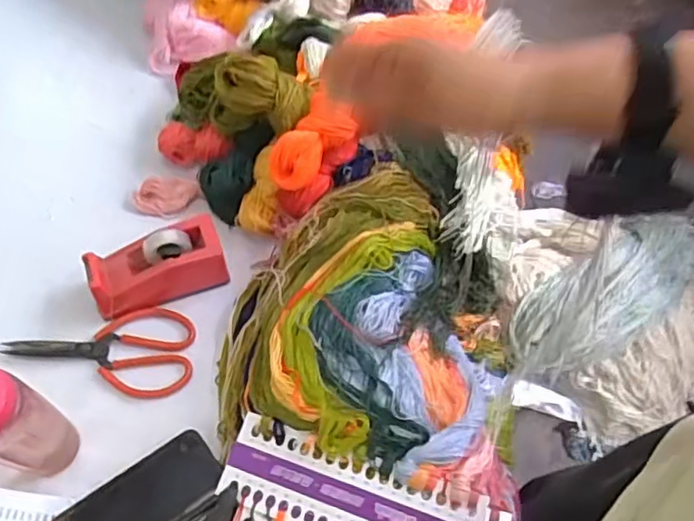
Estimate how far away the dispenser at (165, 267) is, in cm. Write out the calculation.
Edge pixels: (90, 291), (222, 246)
Physical size ≈ 15.6 cm
Apparent size = √((222 − 90)² + (291 − 246)²) = 139 px
Focal length ≈ 620 px
Distance = focal length × physical size ÷ apparent size = 620 × 15.6 ÷ 139 = 69.6 cm
